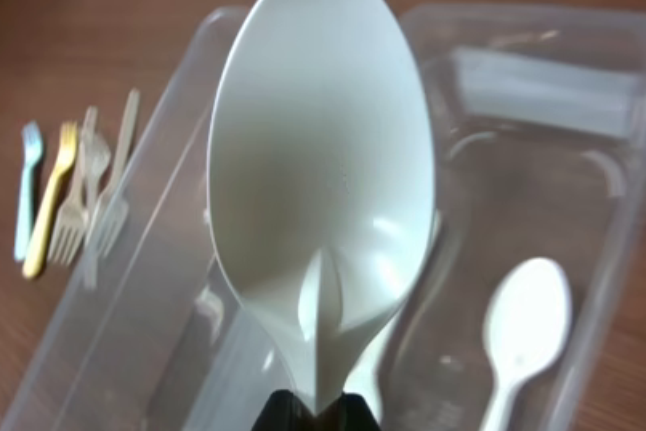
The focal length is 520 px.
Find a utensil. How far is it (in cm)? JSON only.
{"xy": [68, 136], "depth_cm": 53.0}
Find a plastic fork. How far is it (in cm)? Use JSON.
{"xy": [71, 221], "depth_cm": 48.7}
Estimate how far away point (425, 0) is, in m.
0.38
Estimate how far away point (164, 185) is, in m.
0.44
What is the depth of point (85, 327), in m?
0.43
